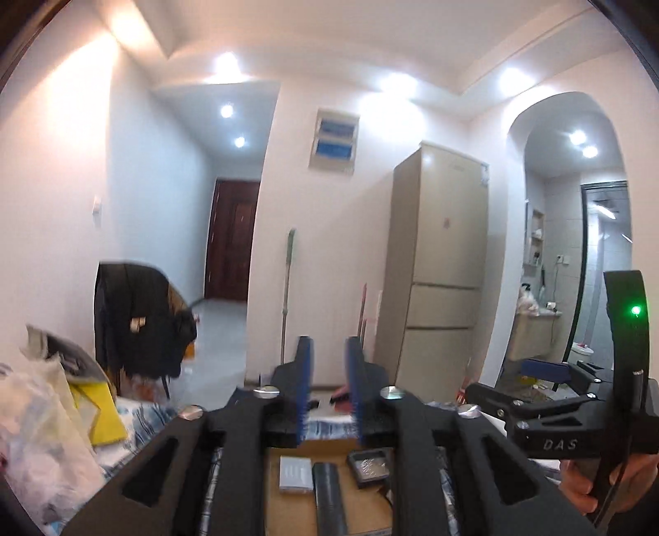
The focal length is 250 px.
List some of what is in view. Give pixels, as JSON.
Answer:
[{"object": "yellow package", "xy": [97, 412]}]

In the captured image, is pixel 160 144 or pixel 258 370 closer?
pixel 258 370

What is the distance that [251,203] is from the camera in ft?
13.367

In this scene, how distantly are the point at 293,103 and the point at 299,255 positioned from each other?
1172 millimetres

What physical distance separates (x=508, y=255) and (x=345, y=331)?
1.319m

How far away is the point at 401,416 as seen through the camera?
65 millimetres

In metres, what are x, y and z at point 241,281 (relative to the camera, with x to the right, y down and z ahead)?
(-1.498, 0.049, 4.179)

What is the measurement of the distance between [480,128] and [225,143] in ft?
10.396

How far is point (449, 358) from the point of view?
1.410 meters

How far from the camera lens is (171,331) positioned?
1.184m

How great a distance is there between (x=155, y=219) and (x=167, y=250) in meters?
0.511

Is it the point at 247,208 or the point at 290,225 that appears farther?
the point at 247,208

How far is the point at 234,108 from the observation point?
204.3cm

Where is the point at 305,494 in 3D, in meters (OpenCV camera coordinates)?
(-0.032, 0.298, 0.254)

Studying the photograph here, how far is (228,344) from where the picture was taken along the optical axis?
2.491 m

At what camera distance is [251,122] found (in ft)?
7.797

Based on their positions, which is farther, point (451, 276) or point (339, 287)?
point (339, 287)

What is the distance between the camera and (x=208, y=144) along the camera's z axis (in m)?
3.012
